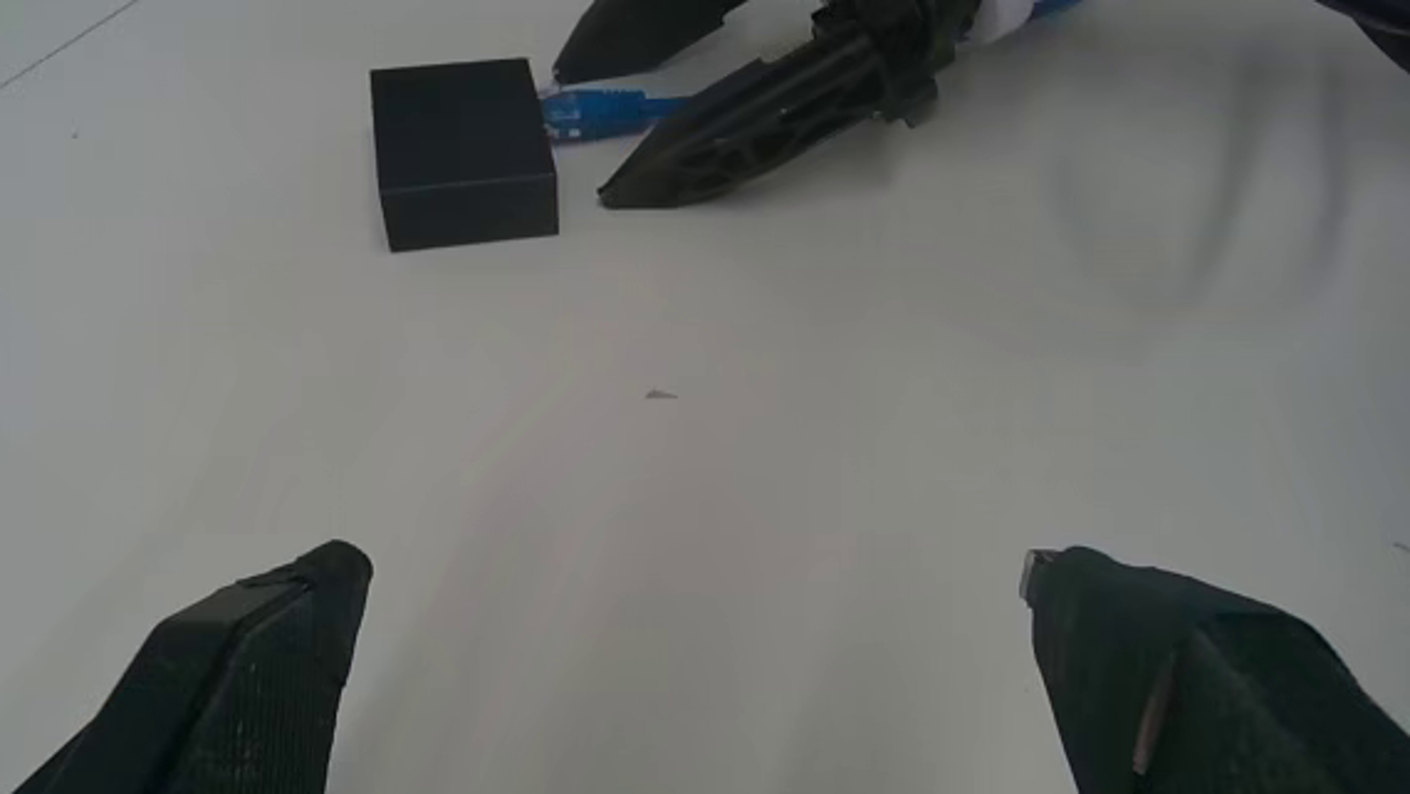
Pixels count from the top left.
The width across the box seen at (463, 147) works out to 4.6 cm.
